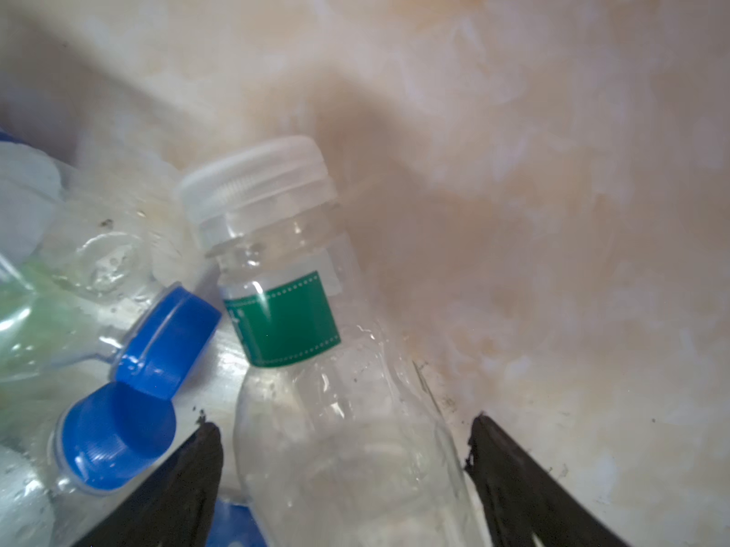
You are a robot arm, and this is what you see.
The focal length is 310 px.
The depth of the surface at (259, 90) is 10 centimetres.
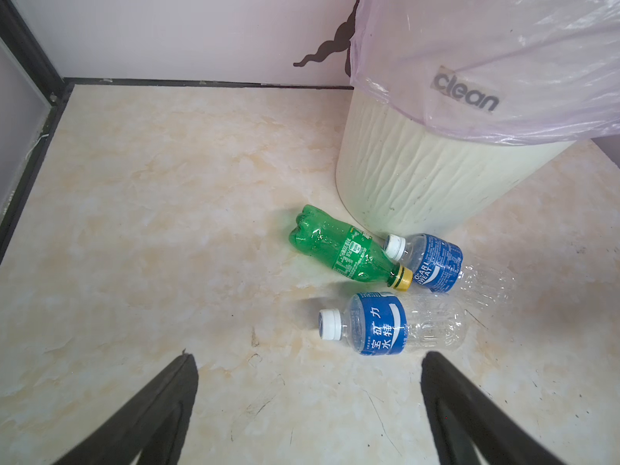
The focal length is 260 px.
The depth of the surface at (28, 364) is 27 centimetres.
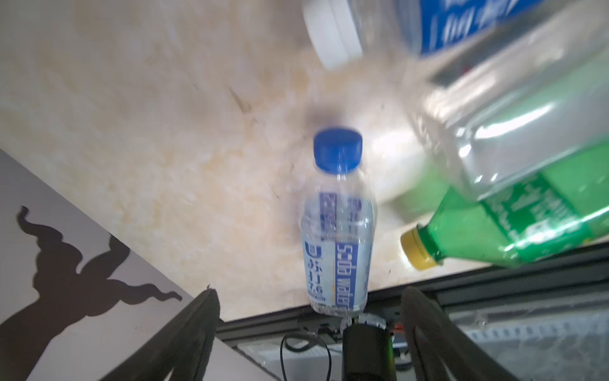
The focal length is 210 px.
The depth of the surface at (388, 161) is 17 centimetres.
